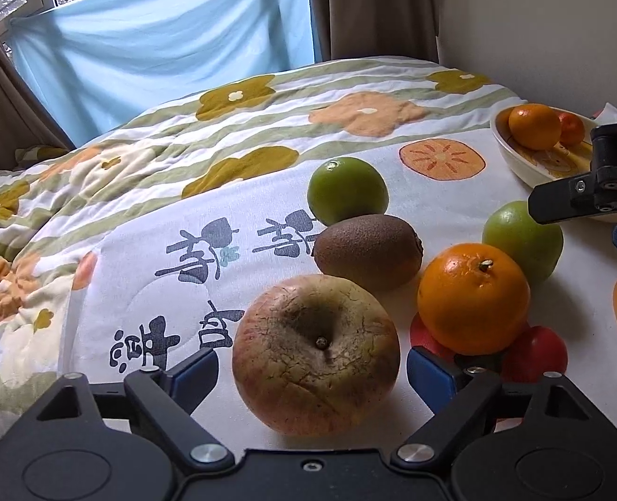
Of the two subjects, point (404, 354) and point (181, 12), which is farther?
point (181, 12)

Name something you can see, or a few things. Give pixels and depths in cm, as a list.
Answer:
- kiwi [368, 250]: 19.9 cm
- quilt [83, 181]: 82.8 cm
- green fruit [347, 189]: 22.9 cm
- large russet apple [316, 353]: 12.0 cm

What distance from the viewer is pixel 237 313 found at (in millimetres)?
218

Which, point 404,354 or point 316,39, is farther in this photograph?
point 316,39

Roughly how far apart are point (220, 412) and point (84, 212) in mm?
790

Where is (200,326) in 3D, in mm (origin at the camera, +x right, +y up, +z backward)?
(-70, -48, -215)

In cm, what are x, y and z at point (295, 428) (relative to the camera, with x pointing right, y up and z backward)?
(-0.5, -6.4, -11.5)

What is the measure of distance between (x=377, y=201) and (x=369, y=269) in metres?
0.06

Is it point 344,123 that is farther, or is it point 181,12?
point 181,12

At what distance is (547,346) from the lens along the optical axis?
0.14 metres

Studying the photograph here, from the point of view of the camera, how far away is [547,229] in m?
0.17

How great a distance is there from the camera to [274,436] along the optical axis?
15.5 centimetres

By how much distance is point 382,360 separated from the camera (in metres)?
0.12

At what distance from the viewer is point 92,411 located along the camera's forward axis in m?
0.07

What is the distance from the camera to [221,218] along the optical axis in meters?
0.30

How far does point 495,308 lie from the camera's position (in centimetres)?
14.5

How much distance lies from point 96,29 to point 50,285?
1.18 m

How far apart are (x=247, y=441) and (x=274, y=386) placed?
0.07 meters
